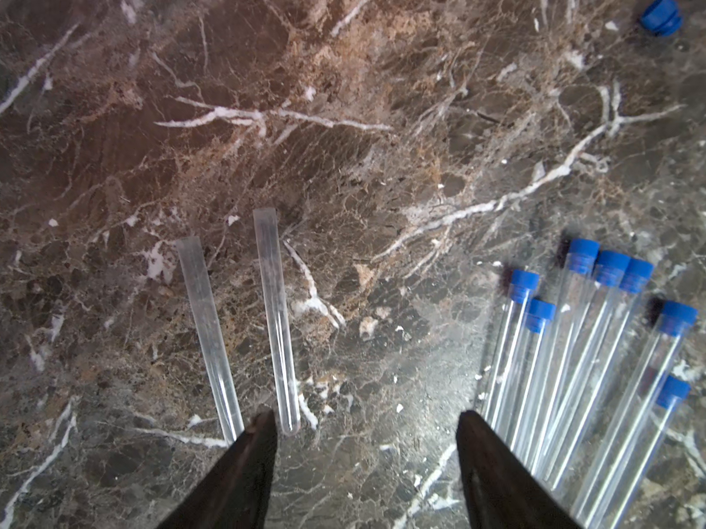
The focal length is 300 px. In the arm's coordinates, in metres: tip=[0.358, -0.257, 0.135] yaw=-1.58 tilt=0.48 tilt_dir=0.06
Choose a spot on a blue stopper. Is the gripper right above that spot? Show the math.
Blue stopper: pixel (659, 19)
Going straight down, the gripper lands at: (369, 334)
Gap right in the image ≈ 0.190 m
Gap up in the image ≈ 0.195 m
Image right, in the arm's axes = (cos(yaw), sin(yaw)) = (cos(-1.58), sin(-1.58)) = (-0.009, -1.000)
Image up, in the arm's axes = (-sin(yaw), cos(yaw)) = (1.000, -0.009)
Move = gap right × image right + gap up × image up = 0.190 × (-0.009, -1.000) + 0.195 × (1.000, -0.009) = (0.193, -0.192) m
Goal = tip + move = (0.358, -0.257) + (0.193, -0.192) = (0.551, -0.449) m
Distance to move = √(0.193² + (-0.192)²) = 0.272 m
Lined up (within 0.02 m)? 0.272 ≥ 0.02, so no
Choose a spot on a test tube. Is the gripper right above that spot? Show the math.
Test tube: pixel (265, 217)
Going straight down, the gripper lands at: (369, 334)
Gap right in the image ≈ -0.075 m
Gap up in the image ≈ 0.078 m
Image right, in the arm's axes = (cos(yaw), sin(yaw)) = (cos(-1.58), sin(-1.58)) = (-0.009, -1.000)
Image up, in the arm's axes = (-sin(yaw), cos(yaw)) = (1.000, -0.009)
Move = gap right × image right + gap up × image up = -0.075 × (-0.009, -1.000) + 0.078 × (1.000, -0.009) = (0.079, 0.074) m
Goal = tip + move = (0.358, -0.257) + (0.079, 0.074) = (0.437, -0.183) m
Distance to move = √(0.079² + 0.074²) = 0.108 m
Lined up (within 0.02 m)? 0.108 ≥ 0.02, so no
